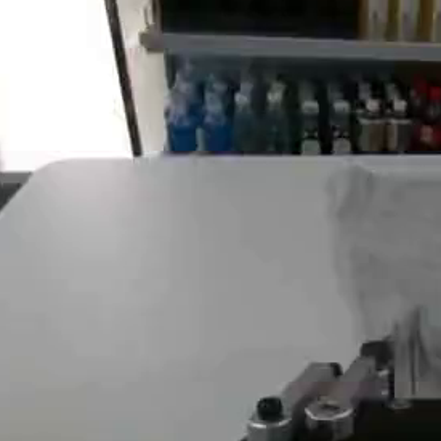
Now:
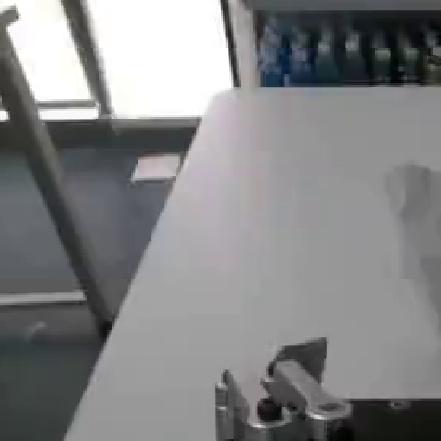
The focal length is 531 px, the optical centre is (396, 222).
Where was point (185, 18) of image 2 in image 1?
[89, 62]
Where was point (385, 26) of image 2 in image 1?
[313, 78]
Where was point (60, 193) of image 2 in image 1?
out of view
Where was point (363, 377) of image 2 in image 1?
out of view
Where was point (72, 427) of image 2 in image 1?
out of view
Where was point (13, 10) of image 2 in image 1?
out of view
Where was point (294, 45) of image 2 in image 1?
[209, 95]
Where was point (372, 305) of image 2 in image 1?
out of view
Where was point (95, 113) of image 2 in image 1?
out of view
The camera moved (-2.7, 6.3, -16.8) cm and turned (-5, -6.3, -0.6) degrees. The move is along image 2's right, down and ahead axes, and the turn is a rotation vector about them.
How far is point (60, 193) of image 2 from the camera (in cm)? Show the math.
In image 1: out of view, so can't triangulate
Depth ≈ 107.7 cm
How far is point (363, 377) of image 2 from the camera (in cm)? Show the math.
In image 1: out of view, so can't triangulate
Depth ≈ 31.2 cm
